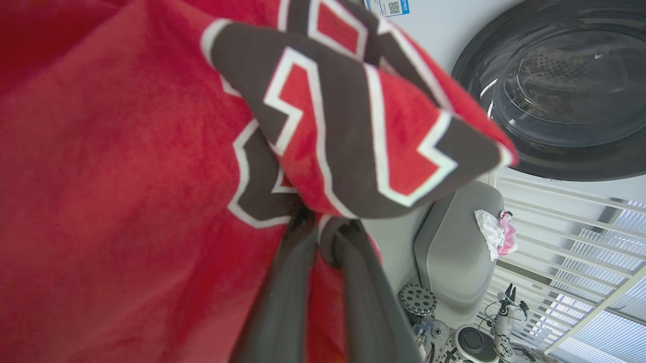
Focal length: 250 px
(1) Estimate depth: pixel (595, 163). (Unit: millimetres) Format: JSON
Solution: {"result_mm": 492}
